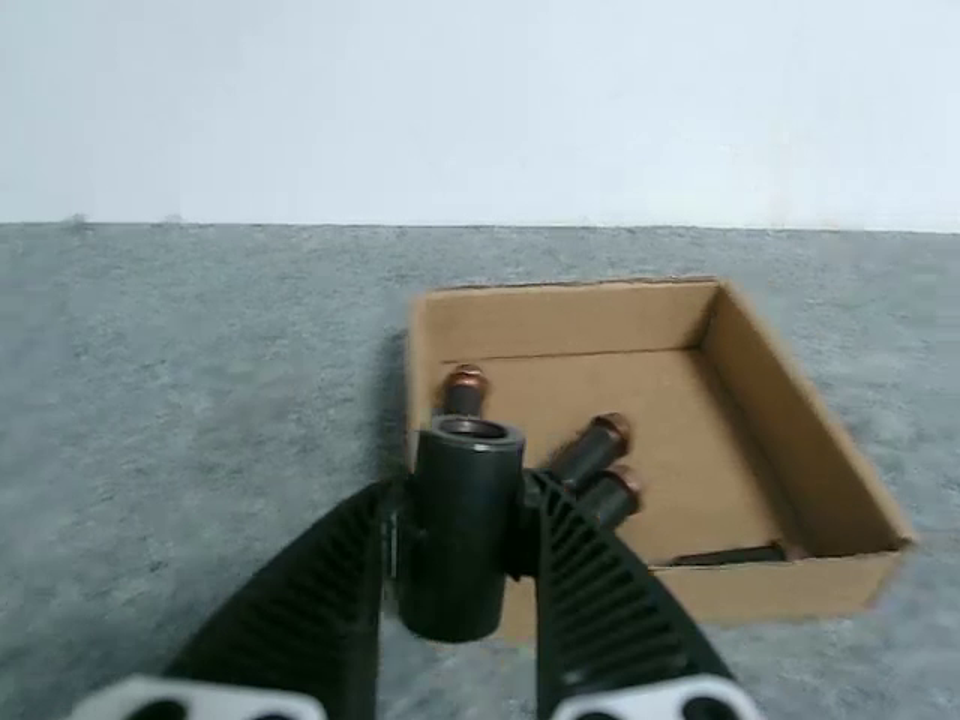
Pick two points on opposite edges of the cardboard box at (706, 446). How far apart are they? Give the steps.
True size ≈ 20.3 cm
Opposite edges: (437, 291), (899, 558)
Apparent size = √((899 − 437)² + (558 − 291)²) = 534 px
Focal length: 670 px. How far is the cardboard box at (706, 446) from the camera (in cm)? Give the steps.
Depth = focal length × true size / apparent size = 670 × 20.3 / 534 = 25.5 cm
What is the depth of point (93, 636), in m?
0.216
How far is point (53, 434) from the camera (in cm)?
28.8
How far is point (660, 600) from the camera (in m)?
0.091
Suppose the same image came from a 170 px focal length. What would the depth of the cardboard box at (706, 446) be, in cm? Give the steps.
Depth = focal length × true size / apparent size = 170 × 20.3 / 534 = 6.5 cm
